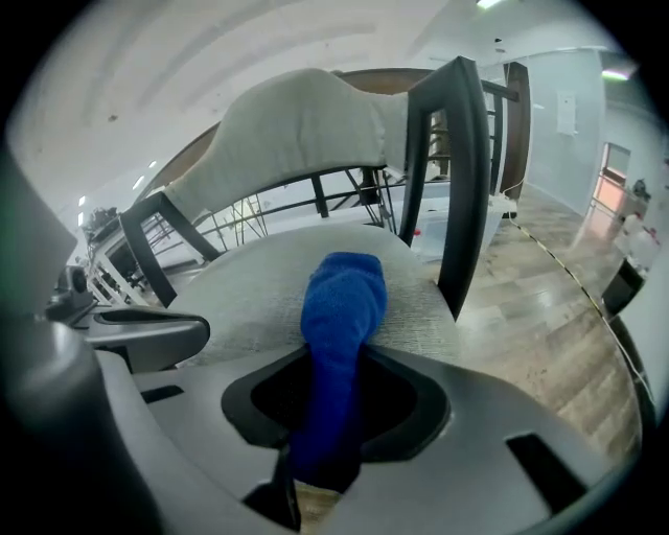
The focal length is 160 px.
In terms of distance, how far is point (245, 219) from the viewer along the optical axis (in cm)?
126.4

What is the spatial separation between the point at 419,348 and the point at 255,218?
1.47 metres

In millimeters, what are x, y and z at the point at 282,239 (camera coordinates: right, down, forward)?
(-104, -54, 300)

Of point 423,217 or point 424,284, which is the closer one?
point 424,284

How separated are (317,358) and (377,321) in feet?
0.18

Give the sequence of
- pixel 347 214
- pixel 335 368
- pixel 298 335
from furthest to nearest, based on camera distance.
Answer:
1. pixel 347 214
2. pixel 298 335
3. pixel 335 368

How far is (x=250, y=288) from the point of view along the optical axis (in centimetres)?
19.0

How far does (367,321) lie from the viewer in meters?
0.10

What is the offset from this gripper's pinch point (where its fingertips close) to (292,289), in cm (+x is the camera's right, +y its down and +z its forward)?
(-4.2, -2.8, 6.7)

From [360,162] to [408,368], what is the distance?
32.6 cm

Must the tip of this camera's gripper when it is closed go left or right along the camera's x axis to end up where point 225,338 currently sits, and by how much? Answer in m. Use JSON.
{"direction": "left", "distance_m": 0.105}

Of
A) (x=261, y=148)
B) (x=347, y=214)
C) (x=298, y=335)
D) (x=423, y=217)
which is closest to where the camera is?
(x=298, y=335)

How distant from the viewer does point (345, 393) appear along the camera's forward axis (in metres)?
0.08

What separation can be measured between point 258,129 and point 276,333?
0.43 metres

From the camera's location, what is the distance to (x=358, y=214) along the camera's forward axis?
113.0cm

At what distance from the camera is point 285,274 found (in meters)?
0.20

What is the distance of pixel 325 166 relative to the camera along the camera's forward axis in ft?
1.04

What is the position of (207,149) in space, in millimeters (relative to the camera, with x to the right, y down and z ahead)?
(-310, -285, 266)

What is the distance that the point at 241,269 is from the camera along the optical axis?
0.783 feet

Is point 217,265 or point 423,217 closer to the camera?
point 217,265

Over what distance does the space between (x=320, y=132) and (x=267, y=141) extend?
0.427 feet

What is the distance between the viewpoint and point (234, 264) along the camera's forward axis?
0.26 m

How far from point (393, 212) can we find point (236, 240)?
1.34 metres

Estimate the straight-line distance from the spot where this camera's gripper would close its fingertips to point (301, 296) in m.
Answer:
0.07

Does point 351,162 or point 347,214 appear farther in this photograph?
point 347,214

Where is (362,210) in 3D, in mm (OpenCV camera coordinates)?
(203, -437, 1166)

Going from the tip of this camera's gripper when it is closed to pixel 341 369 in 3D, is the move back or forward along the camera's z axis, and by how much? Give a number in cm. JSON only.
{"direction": "back", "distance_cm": 2.5}
